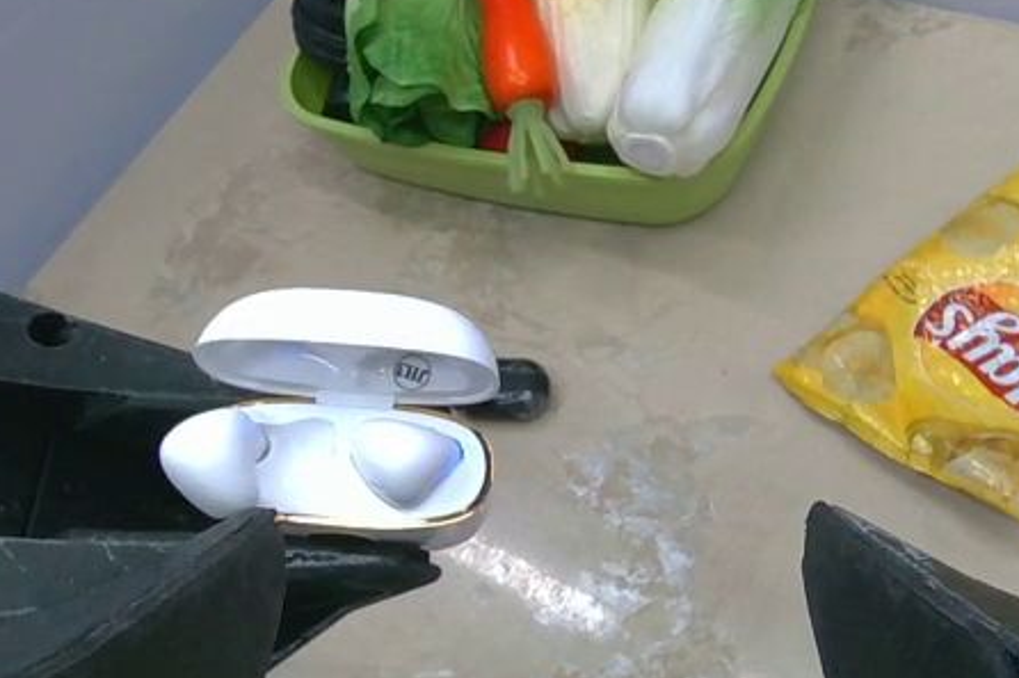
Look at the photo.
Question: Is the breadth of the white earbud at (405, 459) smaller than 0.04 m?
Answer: Yes

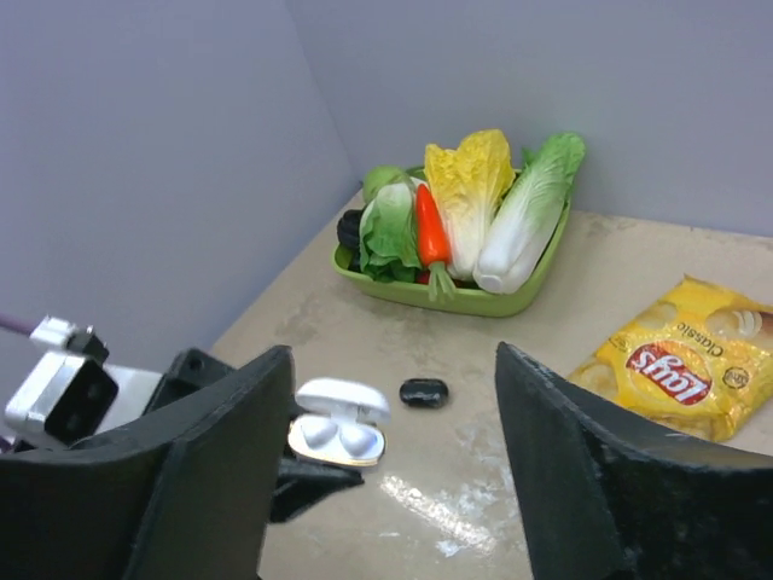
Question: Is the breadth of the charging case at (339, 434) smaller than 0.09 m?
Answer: Yes

